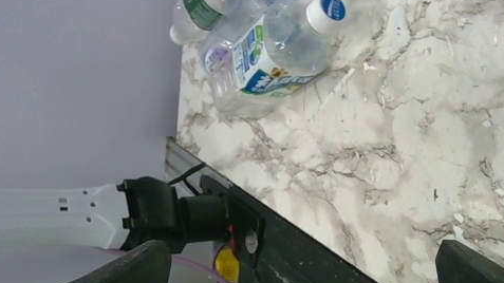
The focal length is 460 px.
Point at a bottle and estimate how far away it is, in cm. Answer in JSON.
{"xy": [279, 59], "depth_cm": 40.8}
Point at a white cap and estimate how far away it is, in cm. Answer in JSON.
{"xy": [325, 10], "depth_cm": 37.3}
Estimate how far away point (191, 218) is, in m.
0.58
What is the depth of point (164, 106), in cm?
82.5
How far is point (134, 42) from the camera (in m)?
0.77
